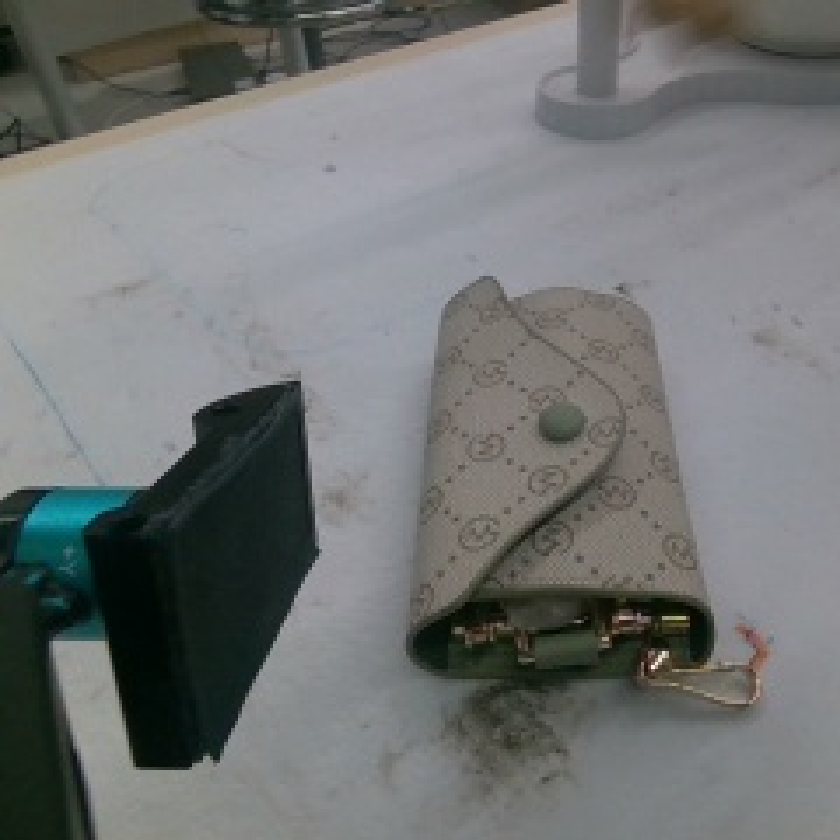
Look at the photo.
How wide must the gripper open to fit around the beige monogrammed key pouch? 2.3 inches.
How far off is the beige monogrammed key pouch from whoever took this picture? 6.0 inches.
